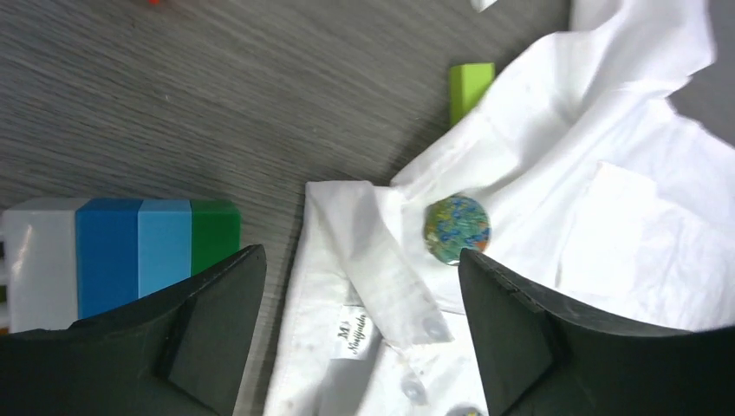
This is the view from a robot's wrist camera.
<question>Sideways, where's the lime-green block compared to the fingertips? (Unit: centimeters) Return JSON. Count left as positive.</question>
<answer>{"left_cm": -6.6}</answer>
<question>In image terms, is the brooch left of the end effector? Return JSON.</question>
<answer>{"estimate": false}</answer>
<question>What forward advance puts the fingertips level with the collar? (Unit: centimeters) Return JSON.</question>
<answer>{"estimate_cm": 2.7}</answer>
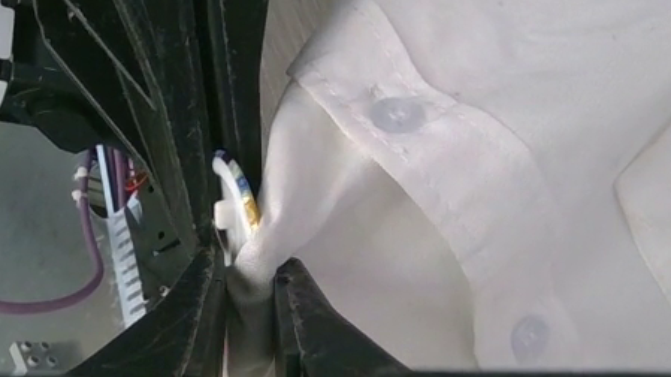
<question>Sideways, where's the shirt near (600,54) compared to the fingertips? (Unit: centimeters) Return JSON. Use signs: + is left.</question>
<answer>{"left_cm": -13.1}</answer>
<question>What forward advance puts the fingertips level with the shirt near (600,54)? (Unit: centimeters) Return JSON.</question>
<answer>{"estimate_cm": 11.5}</answer>
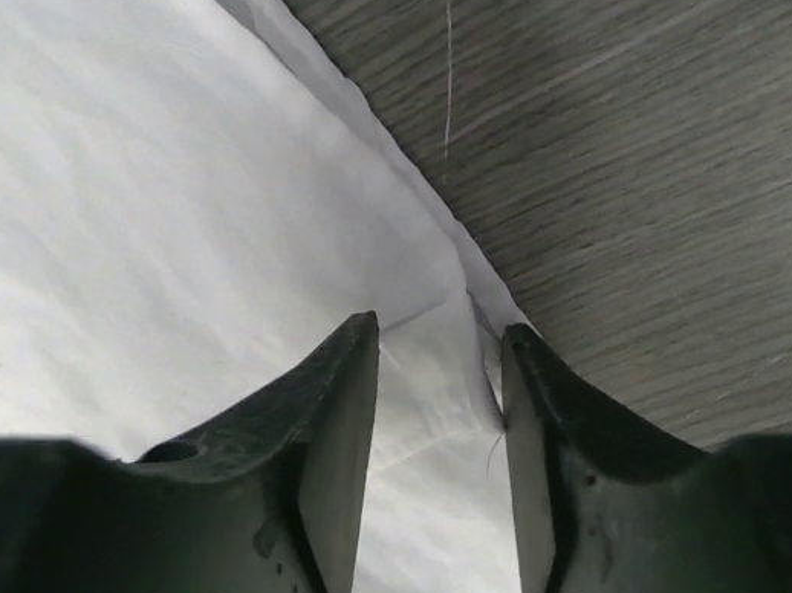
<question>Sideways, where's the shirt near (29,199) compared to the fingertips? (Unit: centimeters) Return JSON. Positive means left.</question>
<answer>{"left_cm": 9.9}</answer>
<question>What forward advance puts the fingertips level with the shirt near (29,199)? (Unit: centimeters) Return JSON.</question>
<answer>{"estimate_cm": 3.1}</answer>
